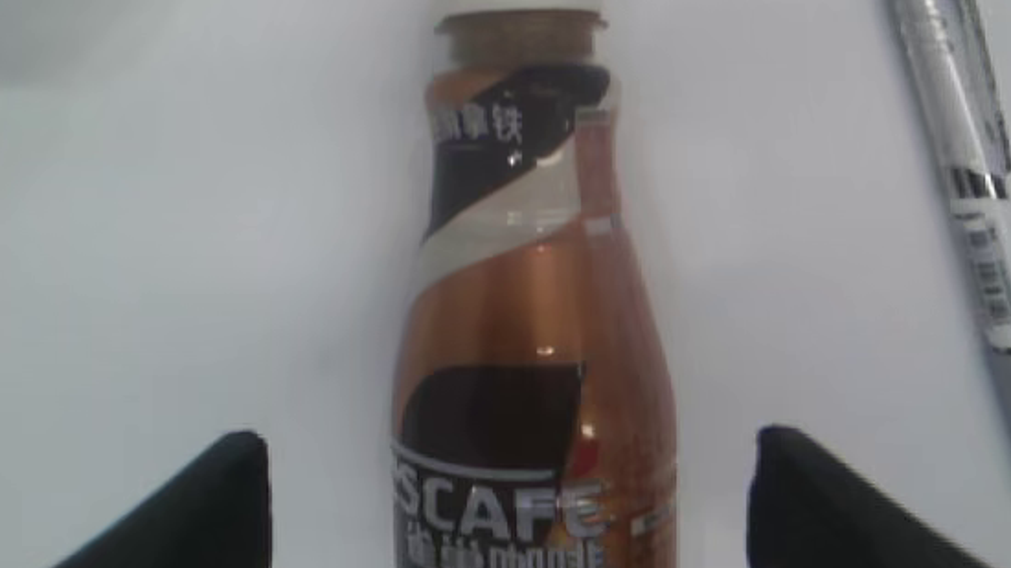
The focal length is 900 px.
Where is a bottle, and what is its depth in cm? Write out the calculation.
Pixel: (535, 442)
Endpoints: (409, 319), (652, 317)
Span in the image = √((652 - 409)² + (319 - 317)²) = 243 px
Real span ≈ 4.7 cm
Depth = focal length · real span / span in the image = 900 · 4.7 / 243 = 17.4 cm
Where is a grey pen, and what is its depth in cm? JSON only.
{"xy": [931, 0], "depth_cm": 18.7}
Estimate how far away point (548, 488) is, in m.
0.16
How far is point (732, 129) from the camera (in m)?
0.20
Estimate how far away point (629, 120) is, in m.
0.20
